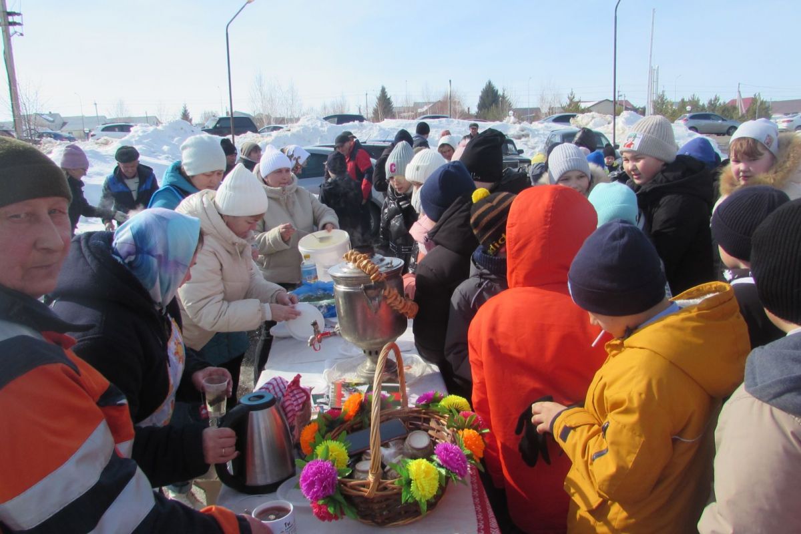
> Can you tell how far the electric kettle is from the camera, in m? No need to be exact.
Approximately 1.4 metres.
> how long the woven wicker basket in real life
Measure in m. No need to be exact.
0.4 metres or so.
> Would you mind estimating how wide the grey knitted hat at column 652, row 139 is, in m? No need to be exact.
Roughly 0.2 metres.
> The black glove at column 532, row 437 and the winter hat at column 617, row 272: which of them is farther from the lens?
Probably the black glove.
> width of the winter hat at column 617, row 272, in m? No need to be exact.
Maybe 0.2 metres.
